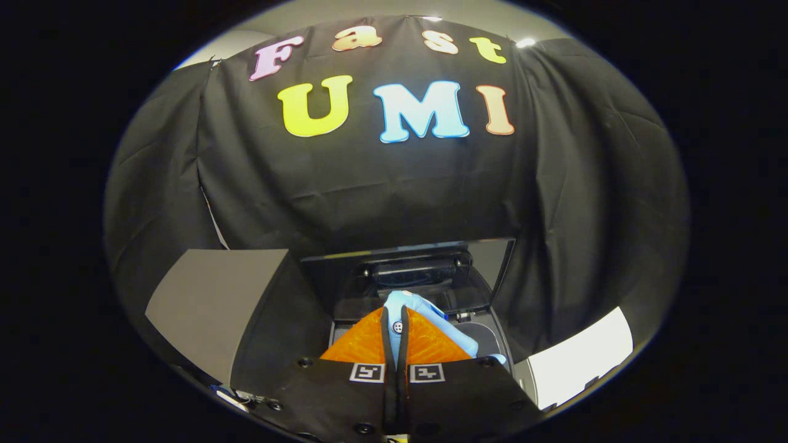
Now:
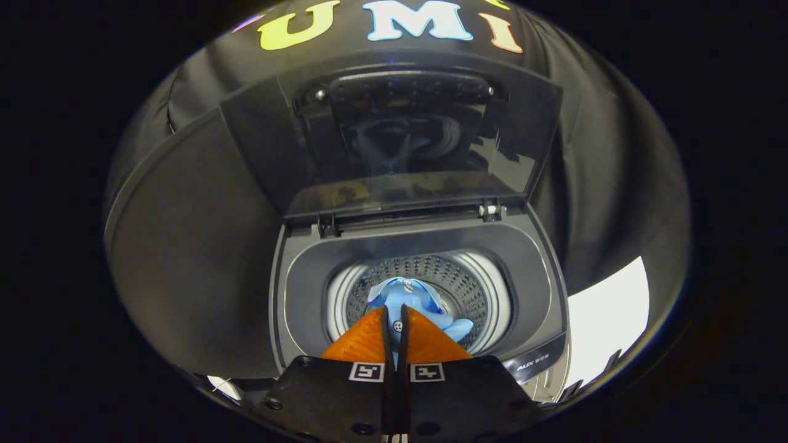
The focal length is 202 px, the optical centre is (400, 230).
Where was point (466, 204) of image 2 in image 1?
[449, 315]
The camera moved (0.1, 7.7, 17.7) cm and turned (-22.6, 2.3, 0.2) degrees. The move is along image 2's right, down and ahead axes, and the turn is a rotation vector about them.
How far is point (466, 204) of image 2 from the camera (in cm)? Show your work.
In image 1: (449, 315)
Lens distortion: too large to triangulate
Estimated depth ~ 23.9 cm
